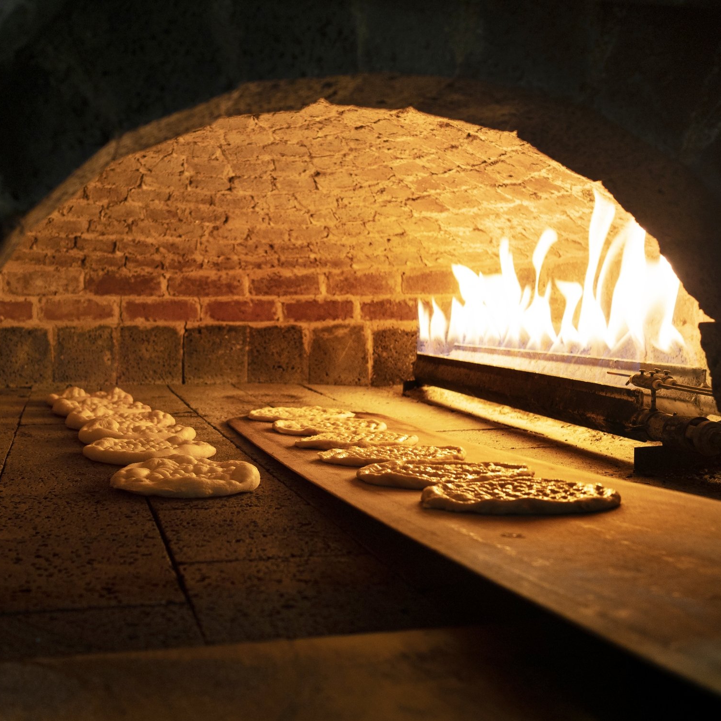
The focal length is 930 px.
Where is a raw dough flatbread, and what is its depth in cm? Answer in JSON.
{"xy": [521, 497], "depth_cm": 121.0}
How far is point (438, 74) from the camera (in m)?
1.128
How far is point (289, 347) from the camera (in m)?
2.713
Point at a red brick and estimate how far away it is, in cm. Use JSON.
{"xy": [125, 284], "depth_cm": 259.9}
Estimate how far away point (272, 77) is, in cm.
109.6
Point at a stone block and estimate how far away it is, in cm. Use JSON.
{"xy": [216, 354], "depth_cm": 267.4}
